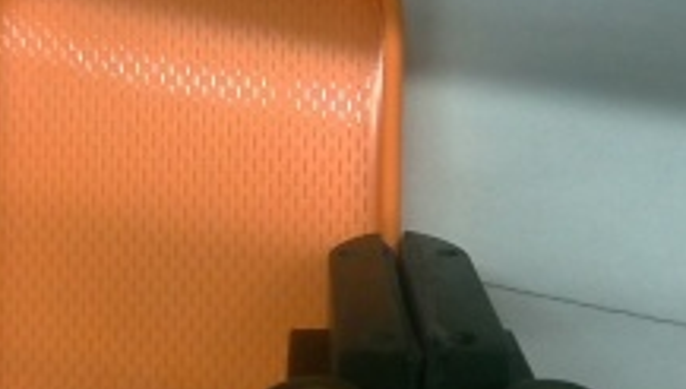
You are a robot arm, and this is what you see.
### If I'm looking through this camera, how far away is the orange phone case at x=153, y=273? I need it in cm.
10.3 cm

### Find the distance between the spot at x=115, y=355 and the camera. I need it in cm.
10.3 cm

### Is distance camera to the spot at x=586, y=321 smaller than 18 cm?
yes

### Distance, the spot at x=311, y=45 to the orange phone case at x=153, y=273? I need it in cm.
4.1 cm

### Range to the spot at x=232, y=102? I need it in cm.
10.2 cm

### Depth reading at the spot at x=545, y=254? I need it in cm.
11.4 cm

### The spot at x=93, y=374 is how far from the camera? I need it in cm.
10.3 cm

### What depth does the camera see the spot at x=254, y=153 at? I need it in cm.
10.1 cm

